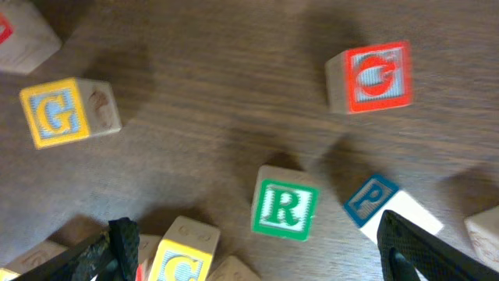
If a sheet slid horizontally across the camera's lens and covered the cube seen at (286,190) before the block seen at (368,71), which side did it come in from, right or left?
left

Which direction, right or left as seen in the image, should the block seen at (368,71) be nudged to get it closer to the cube seen at (286,190)?
left

